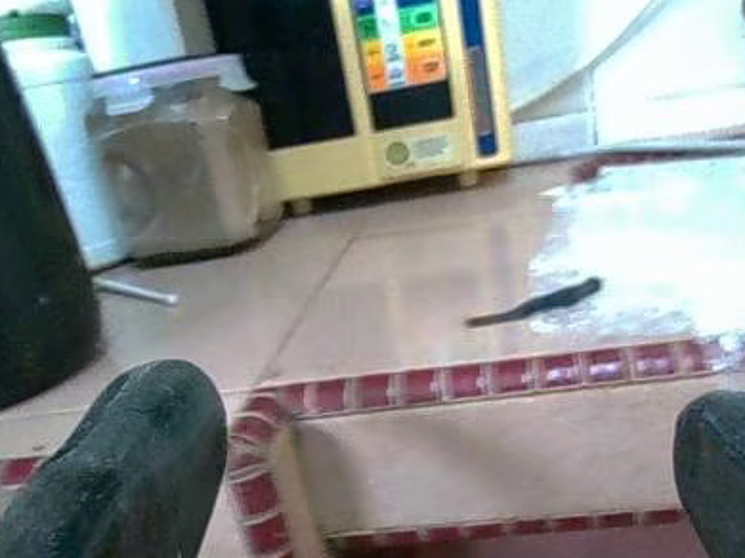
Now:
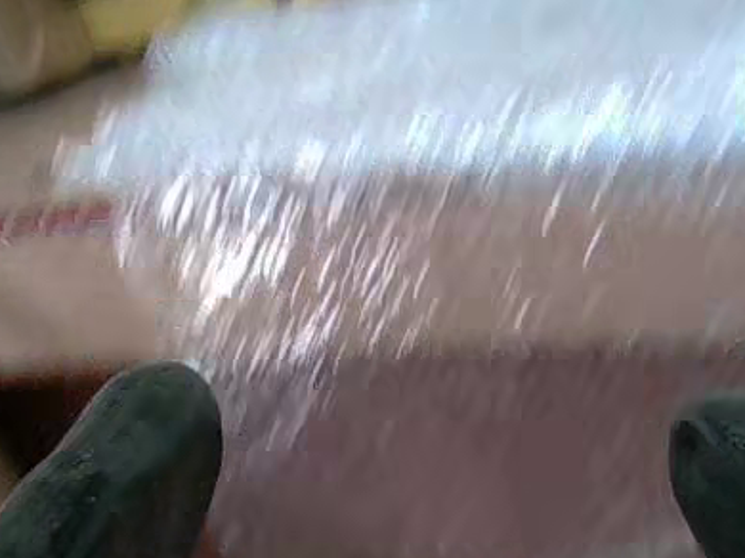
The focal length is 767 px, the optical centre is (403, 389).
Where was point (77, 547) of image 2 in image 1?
on the gripper
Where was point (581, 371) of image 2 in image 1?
out of view
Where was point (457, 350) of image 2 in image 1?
out of view
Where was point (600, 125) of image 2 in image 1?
out of view
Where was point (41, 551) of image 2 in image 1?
on the gripper
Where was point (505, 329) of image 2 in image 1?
out of view
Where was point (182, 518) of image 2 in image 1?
on the gripper
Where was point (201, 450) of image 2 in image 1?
on the gripper
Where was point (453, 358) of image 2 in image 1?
out of view
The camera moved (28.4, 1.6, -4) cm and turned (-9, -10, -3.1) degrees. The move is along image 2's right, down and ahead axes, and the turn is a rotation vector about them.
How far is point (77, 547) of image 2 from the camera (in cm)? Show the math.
Same point in image 1: it moves with the camera, so can't triangulate
Estimated depth ≈ 6.5 cm
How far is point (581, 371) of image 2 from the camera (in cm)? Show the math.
Same point in image 1: out of view, so can't triangulate
Estimated depth ≈ 28.5 cm
